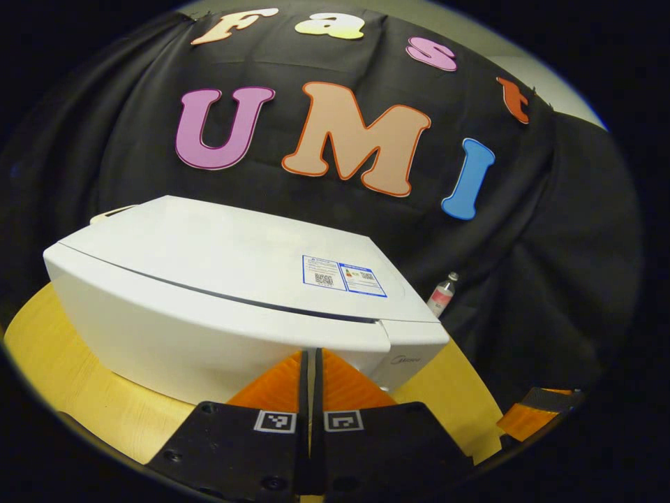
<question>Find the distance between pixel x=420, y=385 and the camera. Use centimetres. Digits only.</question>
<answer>35.1</answer>
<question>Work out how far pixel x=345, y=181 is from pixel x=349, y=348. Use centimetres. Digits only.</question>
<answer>49.8</answer>
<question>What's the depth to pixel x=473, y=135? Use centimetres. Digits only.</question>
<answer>46.9</answer>
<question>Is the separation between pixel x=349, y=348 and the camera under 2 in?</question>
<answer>no</answer>
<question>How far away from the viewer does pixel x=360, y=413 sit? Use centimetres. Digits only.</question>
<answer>6.6</answer>
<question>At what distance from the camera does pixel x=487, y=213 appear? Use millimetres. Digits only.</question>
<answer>559</answer>
